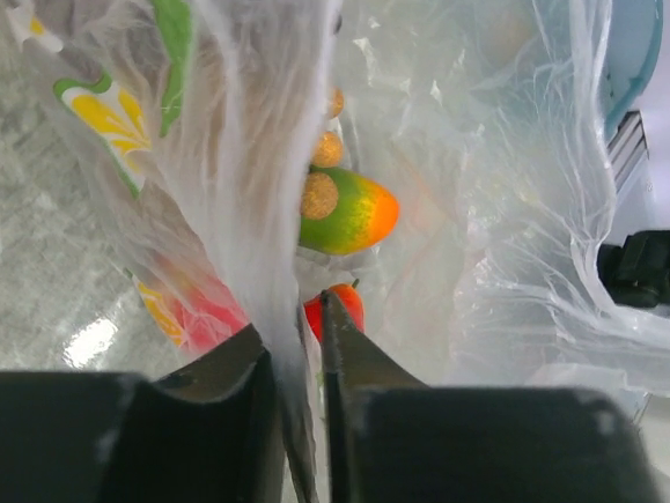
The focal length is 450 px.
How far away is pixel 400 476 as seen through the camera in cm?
3.0

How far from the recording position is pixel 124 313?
28.7cm

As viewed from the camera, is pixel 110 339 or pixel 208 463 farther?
pixel 110 339

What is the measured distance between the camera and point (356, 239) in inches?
12.54

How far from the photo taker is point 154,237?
26.8cm

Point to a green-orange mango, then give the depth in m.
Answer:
(347,209), 0.304 m

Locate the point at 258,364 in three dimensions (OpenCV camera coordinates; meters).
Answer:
(-0.015, 0.022, 0.086)

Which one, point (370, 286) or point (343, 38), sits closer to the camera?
point (343, 38)

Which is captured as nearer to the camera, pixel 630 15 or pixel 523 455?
pixel 523 455

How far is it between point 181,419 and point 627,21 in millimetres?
683

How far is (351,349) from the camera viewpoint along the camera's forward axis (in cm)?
9.5

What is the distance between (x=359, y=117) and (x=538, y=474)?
14.51 inches

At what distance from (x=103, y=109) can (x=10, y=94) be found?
4.6cm

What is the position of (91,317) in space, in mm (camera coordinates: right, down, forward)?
(-150, 41, 275)

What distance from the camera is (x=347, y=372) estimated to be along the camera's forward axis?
82 mm

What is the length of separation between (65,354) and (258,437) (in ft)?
0.799

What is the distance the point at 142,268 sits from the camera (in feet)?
0.902

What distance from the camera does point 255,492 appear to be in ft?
0.257
